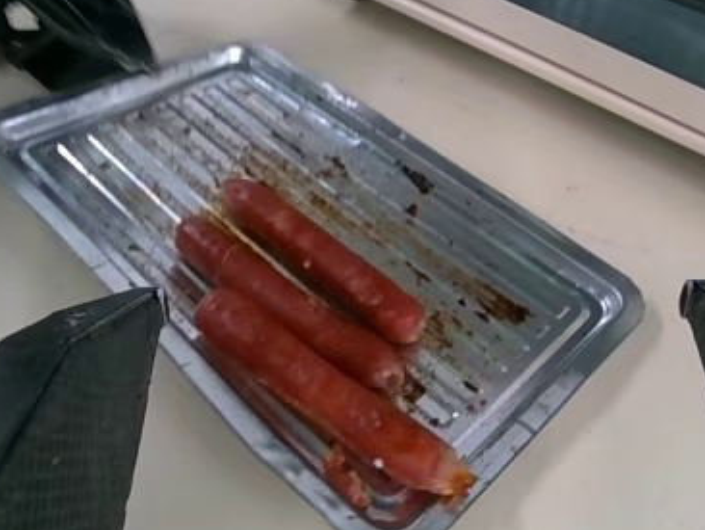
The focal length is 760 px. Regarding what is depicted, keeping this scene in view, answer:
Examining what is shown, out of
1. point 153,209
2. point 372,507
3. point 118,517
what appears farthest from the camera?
point 153,209

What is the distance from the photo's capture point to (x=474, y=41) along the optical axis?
13.91 inches

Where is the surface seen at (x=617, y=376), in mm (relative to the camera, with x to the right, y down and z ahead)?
(87, 37, 245)

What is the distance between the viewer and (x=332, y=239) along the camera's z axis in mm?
273

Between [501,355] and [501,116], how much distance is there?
0.477ft

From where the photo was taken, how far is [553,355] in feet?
0.825

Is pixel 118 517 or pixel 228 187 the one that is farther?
pixel 228 187

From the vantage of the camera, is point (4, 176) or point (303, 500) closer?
point (303, 500)

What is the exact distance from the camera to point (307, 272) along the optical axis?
26.8cm

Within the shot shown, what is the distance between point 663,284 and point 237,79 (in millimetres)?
222

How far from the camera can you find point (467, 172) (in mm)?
319

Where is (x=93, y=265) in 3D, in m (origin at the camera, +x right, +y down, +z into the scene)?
(-0.094, 0.000, 0.283)

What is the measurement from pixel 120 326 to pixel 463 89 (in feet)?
1.021

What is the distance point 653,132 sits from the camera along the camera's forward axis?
1.127ft

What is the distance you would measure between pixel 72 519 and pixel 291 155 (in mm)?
270

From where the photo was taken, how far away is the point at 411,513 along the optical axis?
0.696 feet

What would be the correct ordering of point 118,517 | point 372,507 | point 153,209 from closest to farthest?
point 118,517, point 372,507, point 153,209

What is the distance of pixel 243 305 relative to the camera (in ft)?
0.817

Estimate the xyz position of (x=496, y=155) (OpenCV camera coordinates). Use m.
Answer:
(0.064, -0.049, 0.333)

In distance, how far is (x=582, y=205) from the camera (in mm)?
308

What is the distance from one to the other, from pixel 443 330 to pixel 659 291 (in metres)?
0.082

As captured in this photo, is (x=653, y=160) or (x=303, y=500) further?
(x=653, y=160)

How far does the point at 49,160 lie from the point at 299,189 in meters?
0.104
